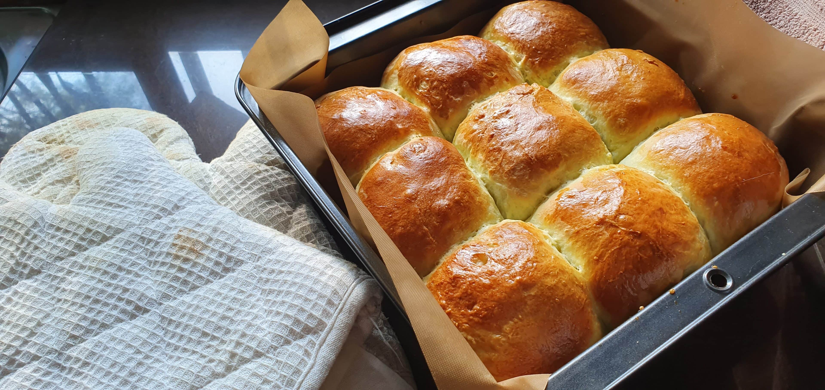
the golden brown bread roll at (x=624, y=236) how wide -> Approx. 75 millimetres
